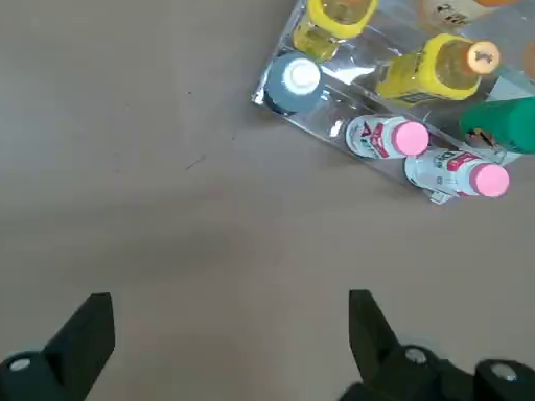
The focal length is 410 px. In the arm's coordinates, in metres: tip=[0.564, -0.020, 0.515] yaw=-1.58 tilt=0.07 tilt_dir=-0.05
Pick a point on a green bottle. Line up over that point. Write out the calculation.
Green bottle: pixel (528, 123)
Spot straight below the gripper: (252, 172)
Error right in the image ≈ 0.304 m
Error up in the image ≈ 0.070 m
Image right, in the arm's axes = (cos(yaw), sin(yaw)) = (cos(-1.58), sin(-1.58)) = (-0.009, -1.000)
Image up, in the arm's axes = (-sin(yaw), cos(yaw)) = (1.000, -0.009)
Move = error right × image right + error up × image up = 0.304 × (-0.009, -1.000) + 0.070 × (1.000, -0.009) = (0.067, -0.305) m
Target = tip + move = (0.564, -0.020) + (0.067, -0.305) = (0.631, -0.325) m
Length of the move = √(0.067² + (-0.305)²) = 0.312 m
Lined up already (within 0.02 m)? 0.312 ≥ 0.02, so no
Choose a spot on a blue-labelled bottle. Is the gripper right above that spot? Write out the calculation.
Blue-labelled bottle: pixel (292, 83)
Spot straight below the gripper: (252, 172)
Error right in the image ≈ 0.047 m
Error up in the image ≈ 0.116 m
Image right, in the arm's axes = (cos(yaw), sin(yaw)) = (cos(-1.58), sin(-1.58)) = (-0.009, -1.000)
Image up, in the arm's axes = (-sin(yaw), cos(yaw)) = (1.000, -0.009)
Move = error right × image right + error up × image up = 0.047 × (-0.009, -1.000) + 0.116 × (1.000, -0.009) = (0.116, -0.048) m
Target = tip + move = (0.564, -0.020) + (0.116, -0.048) = (0.680, -0.068) m
Length of the move = √(0.116² + (-0.048)²) = 0.126 m
Lined up (within 0.02 m)? 0.126 ≥ 0.02, so no
